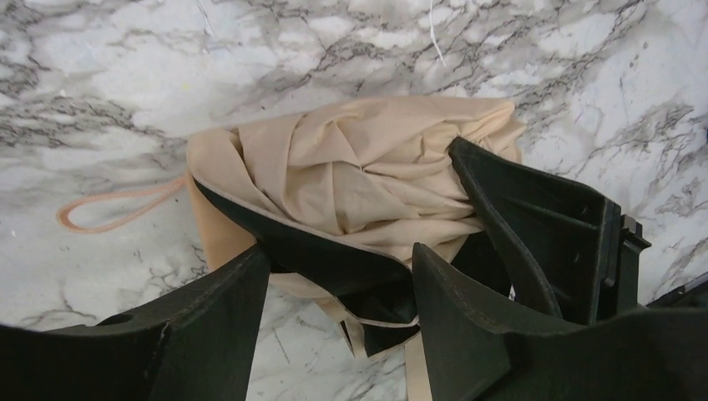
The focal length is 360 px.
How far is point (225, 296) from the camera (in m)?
0.096
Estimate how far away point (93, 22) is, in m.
0.157
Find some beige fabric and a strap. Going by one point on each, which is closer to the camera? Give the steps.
Beige fabric: at (340, 169), depth: about 14.8 cm
Strap: at (175, 184), depth: about 18.7 cm
Depths: 14.8 < 18.7
Answer: beige fabric
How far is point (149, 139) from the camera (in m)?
0.177
